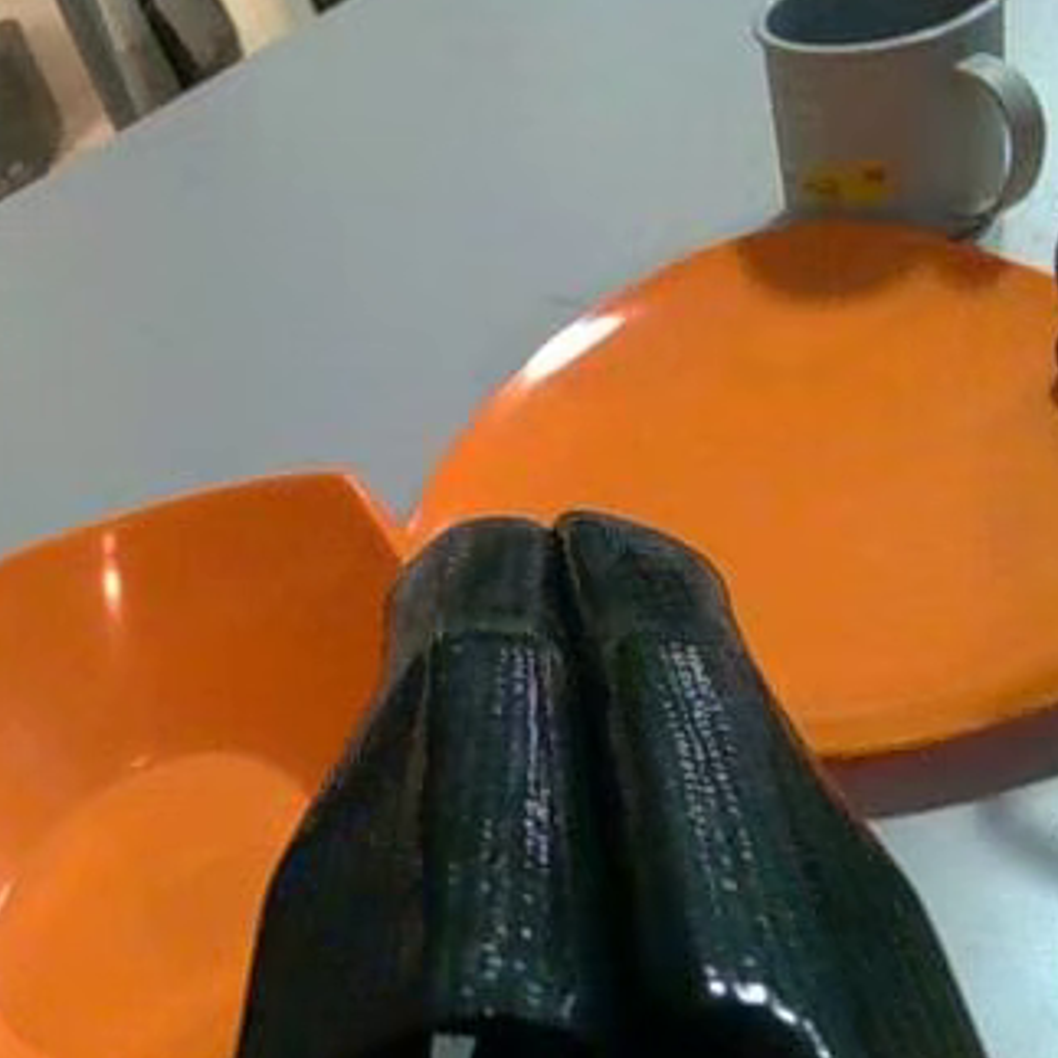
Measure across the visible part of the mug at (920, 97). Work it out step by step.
Actual size ≈ 8.3 cm
Edge pixels: (776, 122), (1024, 80)
Size in pixels = √((1024 − 776)² + (122 − 80)²) = 252 px
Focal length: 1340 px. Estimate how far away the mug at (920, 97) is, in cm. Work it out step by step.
Distance from the camera = focal length × actual size ÷ size in pixels = 1340 × 8.3 ÷ 252 = 44.1 cm
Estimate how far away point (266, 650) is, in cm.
36.8
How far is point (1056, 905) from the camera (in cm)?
26.6
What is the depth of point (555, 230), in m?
0.551
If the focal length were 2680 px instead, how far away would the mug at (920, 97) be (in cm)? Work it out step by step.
Distance from the camera = focal length × actual size ÷ size in pixels = 2680 × 8.3 ÷ 252 = 88.3 cm
